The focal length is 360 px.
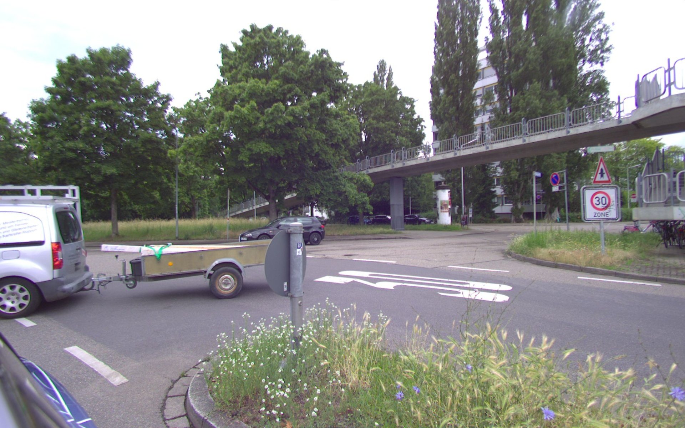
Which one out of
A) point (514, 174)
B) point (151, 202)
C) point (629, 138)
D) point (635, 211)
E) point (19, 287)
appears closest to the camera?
point (19, 287)

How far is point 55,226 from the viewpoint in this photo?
5.52 metres

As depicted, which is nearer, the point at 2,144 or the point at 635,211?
the point at 635,211

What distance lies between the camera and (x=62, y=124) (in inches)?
810

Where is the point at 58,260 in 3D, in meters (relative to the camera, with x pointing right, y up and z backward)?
(-4.25, -0.71, -5.42)

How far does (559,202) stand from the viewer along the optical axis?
44731mm

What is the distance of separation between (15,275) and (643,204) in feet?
48.0

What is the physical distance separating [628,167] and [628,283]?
77.8 metres

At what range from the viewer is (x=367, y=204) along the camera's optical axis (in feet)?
86.0

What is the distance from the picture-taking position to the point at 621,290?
21.7 ft

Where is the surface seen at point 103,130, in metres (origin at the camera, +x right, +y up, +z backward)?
(-13.64, 4.70, -20.82)

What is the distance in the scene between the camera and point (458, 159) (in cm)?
2449

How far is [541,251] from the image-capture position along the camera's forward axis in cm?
1101

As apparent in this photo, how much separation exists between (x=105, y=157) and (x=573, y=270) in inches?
970

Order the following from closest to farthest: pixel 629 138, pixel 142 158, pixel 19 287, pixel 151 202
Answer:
pixel 19 287
pixel 629 138
pixel 142 158
pixel 151 202

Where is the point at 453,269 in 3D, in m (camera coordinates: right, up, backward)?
(3.00, -1.42, -9.15)

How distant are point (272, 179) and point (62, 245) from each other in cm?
1689

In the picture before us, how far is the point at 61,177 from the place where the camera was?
22.1 m

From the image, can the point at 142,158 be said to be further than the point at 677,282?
Yes

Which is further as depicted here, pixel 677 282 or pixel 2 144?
pixel 2 144

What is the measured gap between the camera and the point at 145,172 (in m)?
23.1

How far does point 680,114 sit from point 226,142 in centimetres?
1911

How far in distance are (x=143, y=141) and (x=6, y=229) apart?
17.7 metres
